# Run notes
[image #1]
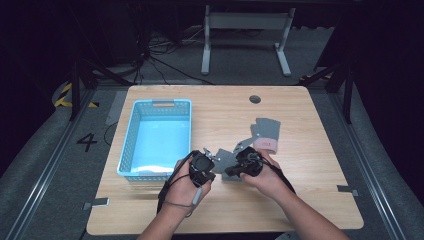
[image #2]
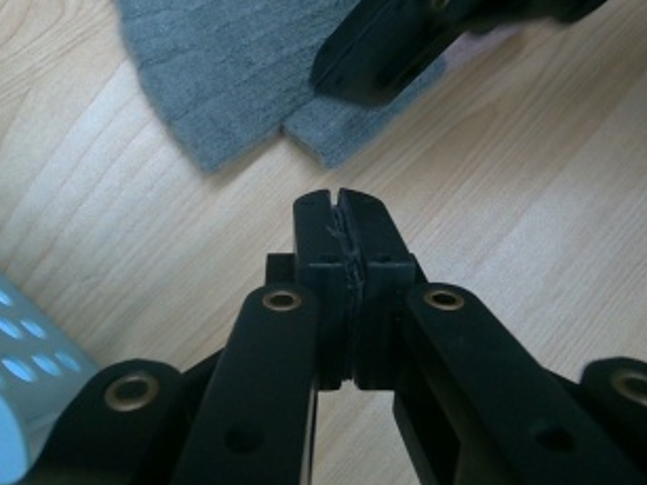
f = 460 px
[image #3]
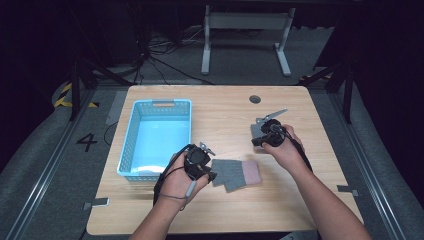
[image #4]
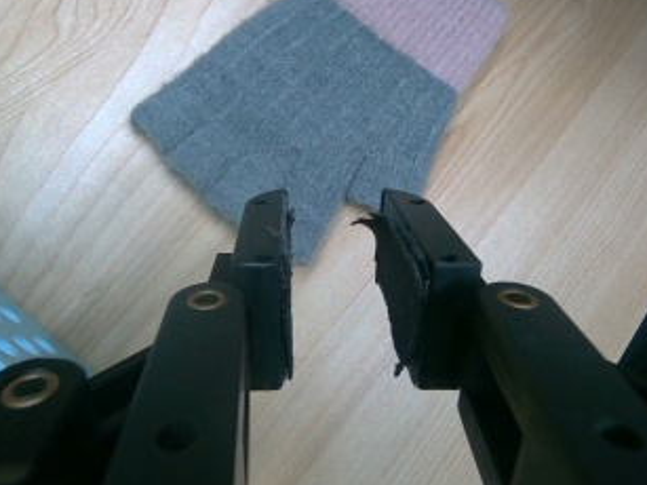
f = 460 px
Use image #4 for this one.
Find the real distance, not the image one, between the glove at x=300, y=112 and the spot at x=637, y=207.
171 millimeters
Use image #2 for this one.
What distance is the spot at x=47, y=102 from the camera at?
171 millimeters
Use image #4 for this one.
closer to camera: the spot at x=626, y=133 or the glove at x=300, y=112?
the glove at x=300, y=112
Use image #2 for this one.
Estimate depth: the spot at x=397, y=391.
87 millimeters
